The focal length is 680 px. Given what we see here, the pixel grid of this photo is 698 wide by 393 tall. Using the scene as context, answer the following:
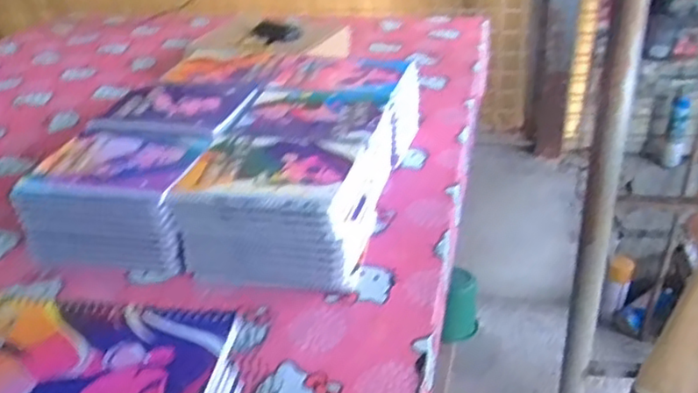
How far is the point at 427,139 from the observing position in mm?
1116

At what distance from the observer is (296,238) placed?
753 mm

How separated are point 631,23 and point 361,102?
2.624 ft

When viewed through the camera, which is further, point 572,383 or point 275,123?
point 572,383

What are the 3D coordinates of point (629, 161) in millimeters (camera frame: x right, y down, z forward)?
(846, -105, 2038)

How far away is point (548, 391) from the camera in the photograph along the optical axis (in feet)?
6.015

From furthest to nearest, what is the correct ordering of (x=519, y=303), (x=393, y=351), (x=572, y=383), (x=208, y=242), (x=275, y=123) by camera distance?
1. (x=519, y=303)
2. (x=572, y=383)
3. (x=275, y=123)
4. (x=208, y=242)
5. (x=393, y=351)

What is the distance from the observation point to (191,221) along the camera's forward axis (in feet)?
2.578

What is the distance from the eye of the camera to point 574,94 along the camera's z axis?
198.1 cm

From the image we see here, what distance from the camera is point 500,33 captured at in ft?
6.055

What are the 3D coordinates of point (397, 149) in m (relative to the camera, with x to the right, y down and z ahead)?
(0.076, -0.073, 1.056)

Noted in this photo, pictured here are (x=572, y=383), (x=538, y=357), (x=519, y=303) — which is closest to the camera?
(x=572, y=383)

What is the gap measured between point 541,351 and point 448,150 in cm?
112.7

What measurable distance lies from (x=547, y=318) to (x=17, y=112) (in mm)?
1605

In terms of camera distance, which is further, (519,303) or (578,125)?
(519,303)

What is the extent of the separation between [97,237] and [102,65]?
0.866 metres

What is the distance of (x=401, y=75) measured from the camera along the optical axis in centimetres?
106.7

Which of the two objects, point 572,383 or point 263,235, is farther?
point 572,383

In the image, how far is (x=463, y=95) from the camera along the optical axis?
4.364 ft

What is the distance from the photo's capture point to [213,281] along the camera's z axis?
2.649 feet

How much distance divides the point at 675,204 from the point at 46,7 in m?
1.934

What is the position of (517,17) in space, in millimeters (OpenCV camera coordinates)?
(441, -468, 1763)

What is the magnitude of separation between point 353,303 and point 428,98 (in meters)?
0.562
